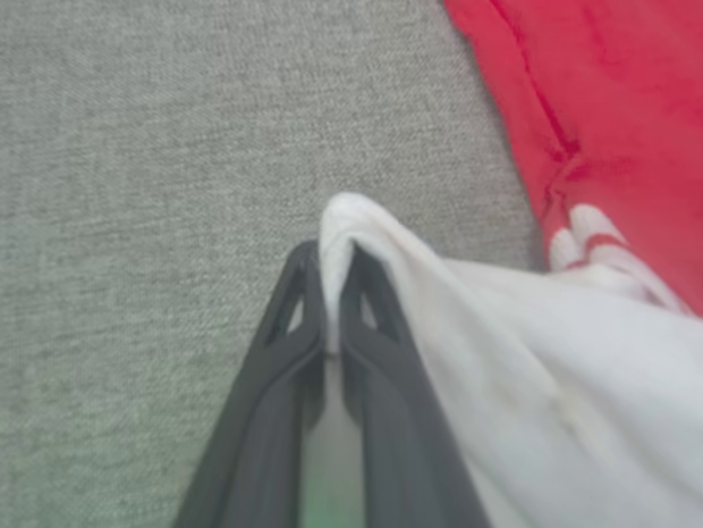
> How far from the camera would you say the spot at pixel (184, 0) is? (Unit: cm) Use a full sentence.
The range from the camera to the spot at pixel (184, 0) is 13.6 centimeters.
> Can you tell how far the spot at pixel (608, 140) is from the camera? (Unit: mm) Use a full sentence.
The spot at pixel (608, 140) has a depth from the camera of 119 millimeters.
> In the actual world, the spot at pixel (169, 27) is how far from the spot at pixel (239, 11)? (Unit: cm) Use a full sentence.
The distance separating the spot at pixel (169, 27) and the spot at pixel (239, 11) is roughly 1.8 centimeters.
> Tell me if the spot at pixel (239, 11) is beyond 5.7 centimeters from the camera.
Yep
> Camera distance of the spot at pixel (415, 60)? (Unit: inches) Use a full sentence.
Measured from the camera, the spot at pixel (415, 60) is 5.1 inches away.
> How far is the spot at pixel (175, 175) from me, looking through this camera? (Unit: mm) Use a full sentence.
The z-distance from the camera to the spot at pixel (175, 175) is 117 millimeters.
